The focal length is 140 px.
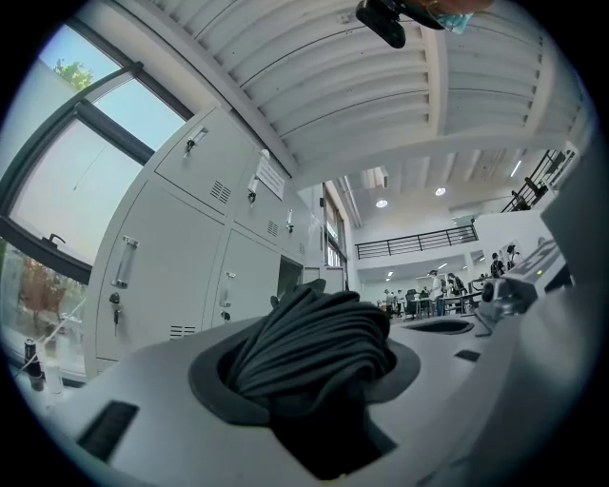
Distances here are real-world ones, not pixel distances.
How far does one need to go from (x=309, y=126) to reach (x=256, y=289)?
1.72m

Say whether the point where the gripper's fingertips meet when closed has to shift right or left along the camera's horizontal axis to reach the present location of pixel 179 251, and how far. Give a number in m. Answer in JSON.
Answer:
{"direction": "left", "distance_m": 0.319}

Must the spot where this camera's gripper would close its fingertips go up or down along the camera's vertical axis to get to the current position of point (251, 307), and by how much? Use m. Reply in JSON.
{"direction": "down", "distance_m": 0.180}

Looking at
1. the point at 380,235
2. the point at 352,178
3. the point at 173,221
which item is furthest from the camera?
the point at 380,235

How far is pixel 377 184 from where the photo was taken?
4786mm

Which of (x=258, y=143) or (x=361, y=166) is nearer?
(x=258, y=143)

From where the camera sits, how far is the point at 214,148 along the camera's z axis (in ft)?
1.34

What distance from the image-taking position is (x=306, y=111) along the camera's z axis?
3.911ft

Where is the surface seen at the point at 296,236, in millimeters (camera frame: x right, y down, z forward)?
(-45, -34, 844)

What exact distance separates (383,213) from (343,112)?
556.6cm

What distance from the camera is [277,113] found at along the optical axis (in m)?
1.22

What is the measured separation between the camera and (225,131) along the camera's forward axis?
448 mm

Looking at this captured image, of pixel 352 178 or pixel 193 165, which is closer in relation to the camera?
pixel 193 165

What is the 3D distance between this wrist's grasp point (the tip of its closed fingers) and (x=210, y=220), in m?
0.42

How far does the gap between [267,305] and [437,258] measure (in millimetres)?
6816

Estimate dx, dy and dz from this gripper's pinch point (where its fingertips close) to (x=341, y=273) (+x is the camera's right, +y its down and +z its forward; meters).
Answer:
(0.216, 0.136, 0.729)

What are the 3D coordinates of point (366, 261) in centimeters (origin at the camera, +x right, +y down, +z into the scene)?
(269.7, 81.6, 584.9)

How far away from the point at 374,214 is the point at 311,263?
6080 millimetres

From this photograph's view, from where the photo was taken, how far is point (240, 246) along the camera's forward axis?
18.66 inches

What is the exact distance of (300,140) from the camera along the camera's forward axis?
1.52 meters

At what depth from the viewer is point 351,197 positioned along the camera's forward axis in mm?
5246

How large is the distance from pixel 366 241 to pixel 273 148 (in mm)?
5597

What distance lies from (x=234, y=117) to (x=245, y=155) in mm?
1020

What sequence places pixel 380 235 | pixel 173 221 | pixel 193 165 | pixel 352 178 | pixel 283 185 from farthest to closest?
pixel 380 235, pixel 352 178, pixel 283 185, pixel 193 165, pixel 173 221

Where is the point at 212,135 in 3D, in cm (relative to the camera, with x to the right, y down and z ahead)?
(-33.1, -38.8, 39.8)

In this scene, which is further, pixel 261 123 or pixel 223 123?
pixel 261 123

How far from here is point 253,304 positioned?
47.9 cm
